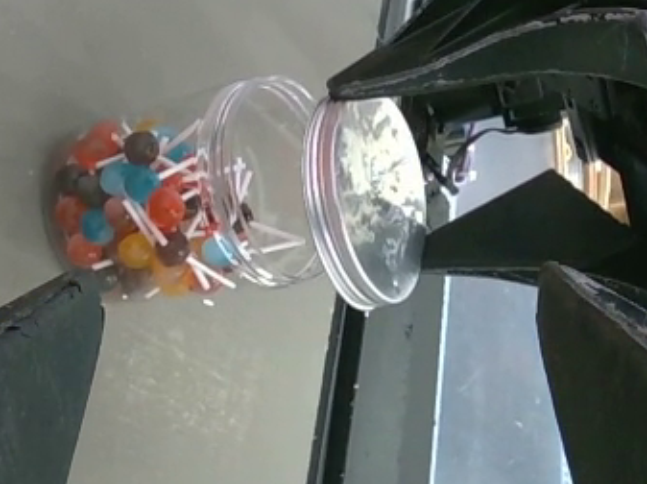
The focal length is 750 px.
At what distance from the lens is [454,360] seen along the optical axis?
0.653 m

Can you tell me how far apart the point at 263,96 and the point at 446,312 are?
0.412 meters

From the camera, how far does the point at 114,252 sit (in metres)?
0.302

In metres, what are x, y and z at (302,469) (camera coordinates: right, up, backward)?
(-0.013, -0.133, -0.451)

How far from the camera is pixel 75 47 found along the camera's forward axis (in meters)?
0.335

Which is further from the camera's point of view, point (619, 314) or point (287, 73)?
point (287, 73)

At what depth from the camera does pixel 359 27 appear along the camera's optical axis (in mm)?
591

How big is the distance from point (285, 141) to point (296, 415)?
0.223 m

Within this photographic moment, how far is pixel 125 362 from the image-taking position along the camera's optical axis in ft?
1.121

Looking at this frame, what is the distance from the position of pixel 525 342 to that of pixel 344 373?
1.191 ft

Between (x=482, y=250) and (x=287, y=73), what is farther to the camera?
(x=287, y=73)

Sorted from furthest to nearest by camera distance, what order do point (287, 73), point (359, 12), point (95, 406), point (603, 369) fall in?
point (359, 12)
point (287, 73)
point (95, 406)
point (603, 369)

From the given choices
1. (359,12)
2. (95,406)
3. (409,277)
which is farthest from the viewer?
(359,12)

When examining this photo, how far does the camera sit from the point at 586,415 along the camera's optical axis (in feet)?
0.406

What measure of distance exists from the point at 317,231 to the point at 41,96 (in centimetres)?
14.5

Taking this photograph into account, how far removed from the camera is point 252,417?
0.416 meters

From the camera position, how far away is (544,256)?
292mm

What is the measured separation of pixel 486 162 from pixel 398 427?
1.153 feet

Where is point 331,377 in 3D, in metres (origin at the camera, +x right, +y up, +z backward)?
(0.005, -0.087, -0.496)

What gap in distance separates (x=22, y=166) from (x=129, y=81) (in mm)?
81

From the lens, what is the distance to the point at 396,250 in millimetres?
293

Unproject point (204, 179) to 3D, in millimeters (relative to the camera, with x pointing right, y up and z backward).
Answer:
(-42, 22, -266)

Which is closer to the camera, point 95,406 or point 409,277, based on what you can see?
point 409,277
